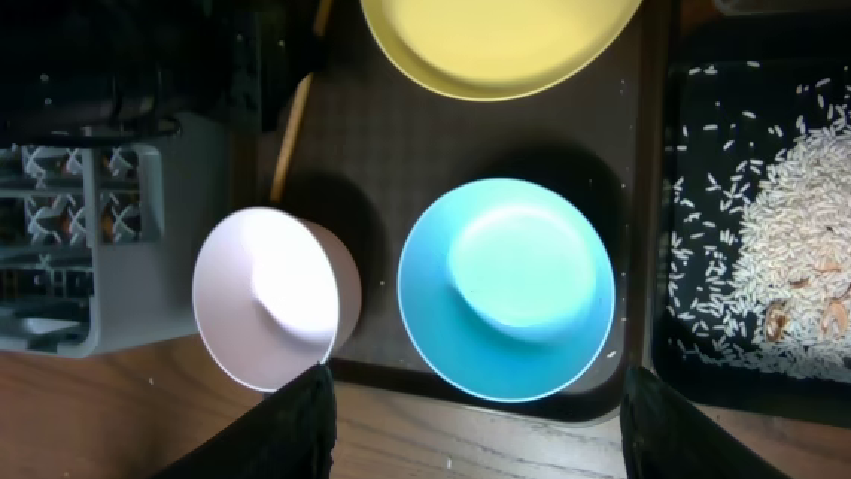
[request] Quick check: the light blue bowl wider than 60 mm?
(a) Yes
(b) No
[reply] a
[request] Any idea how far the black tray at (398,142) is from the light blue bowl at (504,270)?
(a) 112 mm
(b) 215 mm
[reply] a
